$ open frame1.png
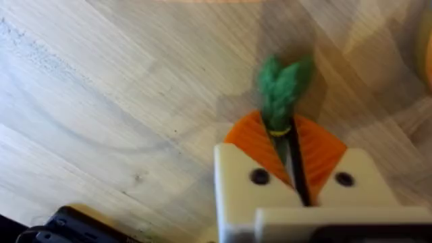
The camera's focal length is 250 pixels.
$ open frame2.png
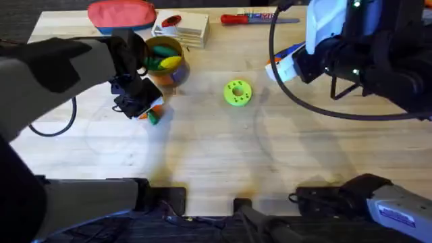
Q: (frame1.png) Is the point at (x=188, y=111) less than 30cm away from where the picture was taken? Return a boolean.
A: True
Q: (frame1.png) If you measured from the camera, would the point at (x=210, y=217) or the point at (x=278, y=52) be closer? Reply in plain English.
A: The point at (x=278, y=52), it seems.
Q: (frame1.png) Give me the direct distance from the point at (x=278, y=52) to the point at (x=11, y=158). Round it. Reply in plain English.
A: Best guess: 25cm.
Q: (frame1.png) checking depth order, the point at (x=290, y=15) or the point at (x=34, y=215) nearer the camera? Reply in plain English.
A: The point at (x=290, y=15), I think.
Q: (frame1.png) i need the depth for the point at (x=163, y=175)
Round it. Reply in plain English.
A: Roughly 23cm from the viewpoint.
